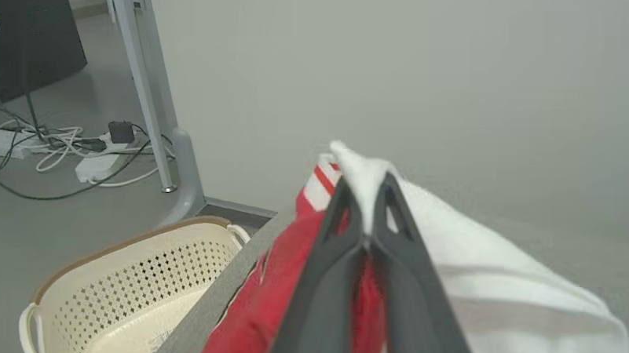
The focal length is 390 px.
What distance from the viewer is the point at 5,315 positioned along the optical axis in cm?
83.1

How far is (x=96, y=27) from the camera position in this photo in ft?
7.87

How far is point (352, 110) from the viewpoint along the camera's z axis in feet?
2.20

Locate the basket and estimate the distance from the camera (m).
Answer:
(135, 269), 0.736 m

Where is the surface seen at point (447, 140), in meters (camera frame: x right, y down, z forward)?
(0.222, -0.061, 0.626)

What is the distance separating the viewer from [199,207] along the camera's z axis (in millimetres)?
945

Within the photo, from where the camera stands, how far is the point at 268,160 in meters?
0.81

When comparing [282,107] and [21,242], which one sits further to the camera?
[21,242]

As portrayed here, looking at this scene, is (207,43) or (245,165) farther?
(245,165)

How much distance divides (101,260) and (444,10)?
2.218 feet

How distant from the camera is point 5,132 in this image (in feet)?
4.60

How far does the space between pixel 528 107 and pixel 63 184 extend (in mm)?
1196

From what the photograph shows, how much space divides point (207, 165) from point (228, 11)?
35.2 cm

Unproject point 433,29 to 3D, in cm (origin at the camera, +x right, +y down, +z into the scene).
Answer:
(17.5, -21.8, 54.4)

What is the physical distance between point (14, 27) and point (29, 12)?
0.271 feet

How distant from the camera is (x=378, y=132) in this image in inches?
26.43

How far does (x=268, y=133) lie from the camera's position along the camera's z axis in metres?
0.77

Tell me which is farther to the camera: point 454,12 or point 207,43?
point 207,43
